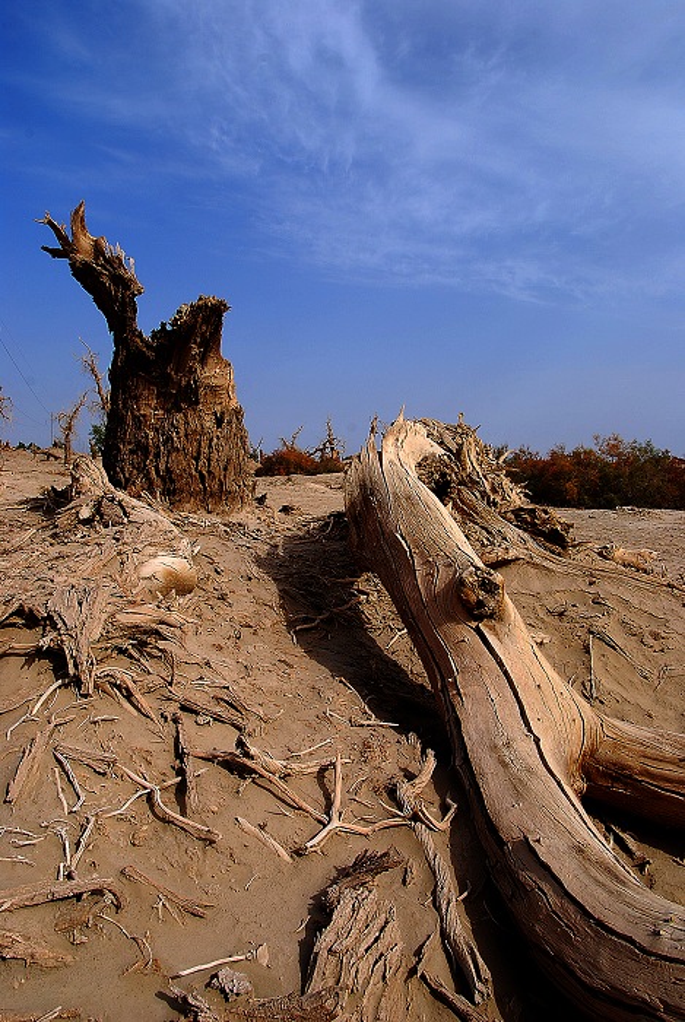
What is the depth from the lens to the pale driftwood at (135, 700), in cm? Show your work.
Edges: (96, 673), (162, 725)
True span across the view ~ 38.2 cm
Span in the image = sqrt((162 - 96)**2 + (725 - 673)**2) = 84 px
Focal length ~ 710 px
Depth = focal length * true span / span in the image = 710 * 38.2 / 84 = 322.9 cm
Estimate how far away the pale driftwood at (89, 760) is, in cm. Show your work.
Edges: (55, 745), (113, 767)
True span across the view ~ 24.9 cm
Span in the image = sqrt((113 - 55)**2 + (767 - 745)**2) = 62 px
Depth = focal length * true span / span in the image = 710 * 24.9 / 62 = 285.1 cm
